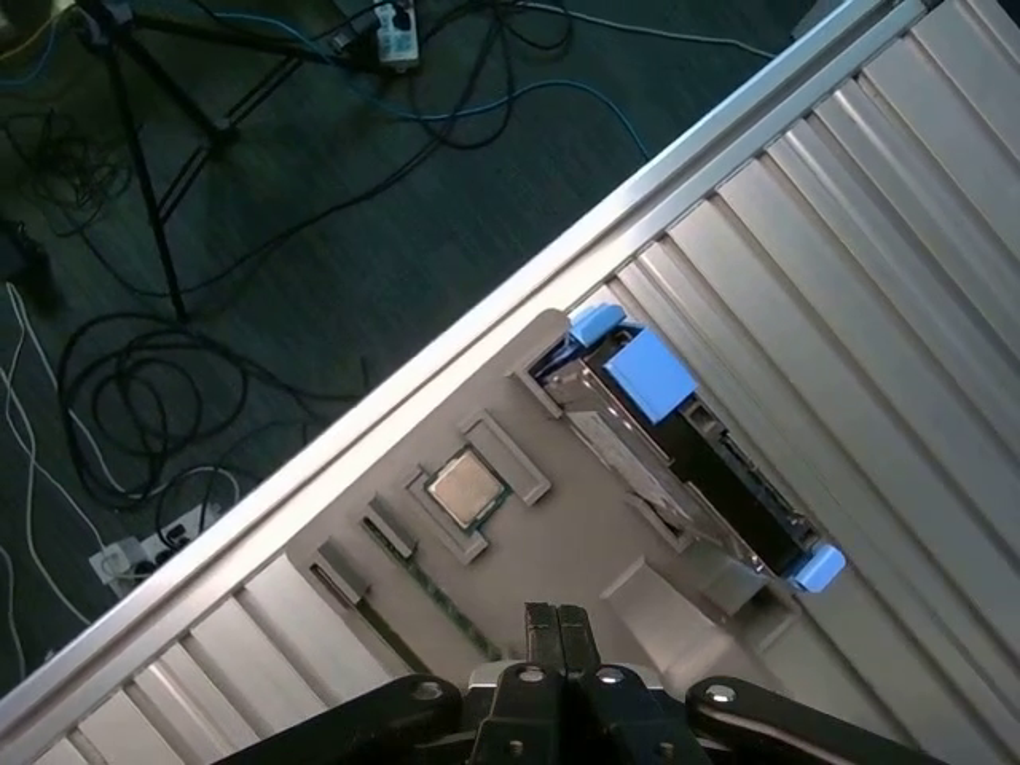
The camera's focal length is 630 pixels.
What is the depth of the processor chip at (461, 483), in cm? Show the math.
Actual size ≈ 3.5 cm
Endpoints: (445, 466), (489, 512)
Size in the image = √((489 − 445)² + (512 − 466)²) = 64 px
Distance = focal length × actual size / size in the image = 630 × 3.5 / 64 = 34.5 cm
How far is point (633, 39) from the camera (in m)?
1.220
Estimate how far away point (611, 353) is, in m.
0.212
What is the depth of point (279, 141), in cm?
118.5
